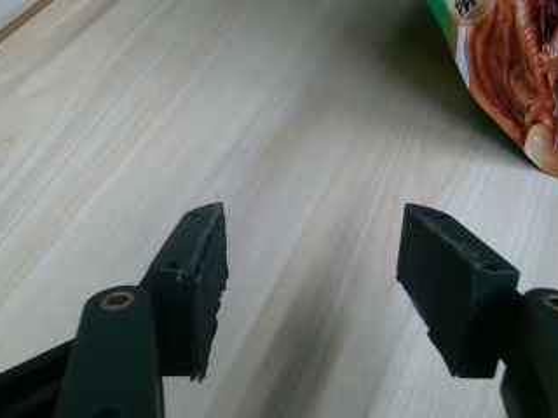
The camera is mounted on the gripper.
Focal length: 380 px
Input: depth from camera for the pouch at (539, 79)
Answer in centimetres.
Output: about 14.9 centimeters
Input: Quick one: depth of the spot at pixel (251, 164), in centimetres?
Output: about 16.0 centimeters
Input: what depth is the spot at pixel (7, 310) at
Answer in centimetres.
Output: about 13.4 centimeters
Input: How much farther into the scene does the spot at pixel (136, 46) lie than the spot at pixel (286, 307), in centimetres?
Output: about 5.0 centimeters
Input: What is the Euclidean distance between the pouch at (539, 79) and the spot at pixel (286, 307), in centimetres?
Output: about 13.4 centimeters
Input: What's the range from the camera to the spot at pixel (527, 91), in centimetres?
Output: about 15.1 centimeters
